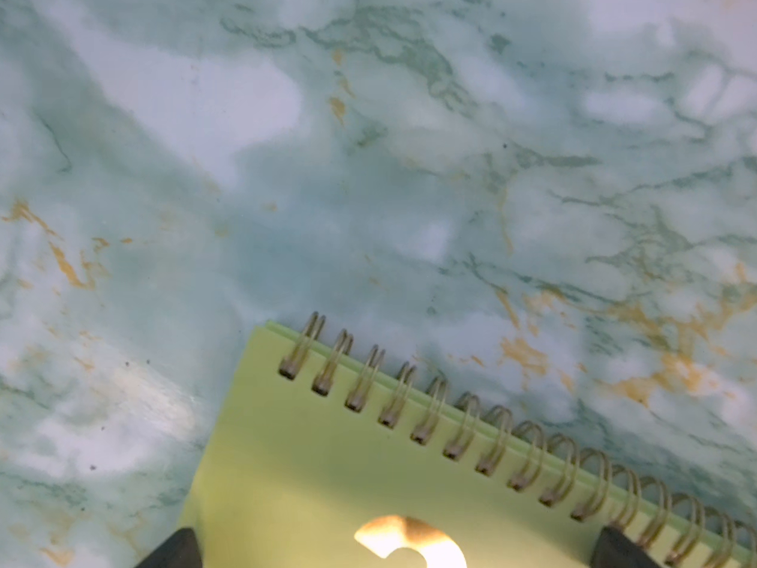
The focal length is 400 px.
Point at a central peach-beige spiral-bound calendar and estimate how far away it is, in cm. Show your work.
Pixel: (397, 522)
Opposite edges: (185, 509), (715, 509)
Size in the image = 715 - 185 = 530 px
Actual size ≈ 14.0 cm
Distance from the camera = focal length · actual size / size in the image = 400 · 14.0 / 530 = 10.6 cm
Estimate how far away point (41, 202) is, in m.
0.104
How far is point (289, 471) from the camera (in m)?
0.100
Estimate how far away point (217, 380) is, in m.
0.109
